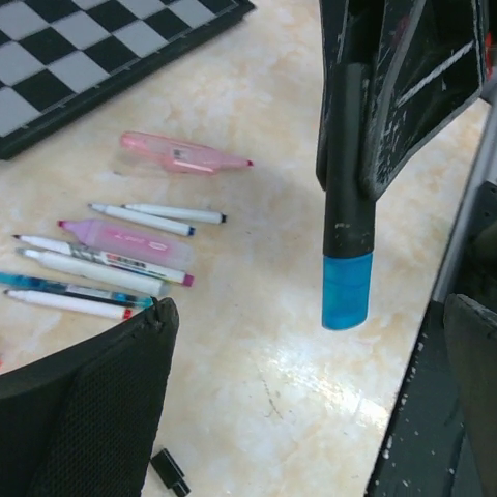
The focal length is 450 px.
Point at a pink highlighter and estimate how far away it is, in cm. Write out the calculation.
Location: (182, 155)
Opposite edges: (120, 141), (228, 168)
Apparent size = sqrt((228 - 120)^2 + (168 - 141)^2) = 111 px
Physical size ≈ 9.5 cm
Depth = focal length * physical size / apparent size = 450 * 9.5 / 111 = 38.5 cm
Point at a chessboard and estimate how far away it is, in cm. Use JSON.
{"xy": [15, 64], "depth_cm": 37.2}
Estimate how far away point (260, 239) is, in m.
0.402
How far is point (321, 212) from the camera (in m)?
0.437
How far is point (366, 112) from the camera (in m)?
0.168
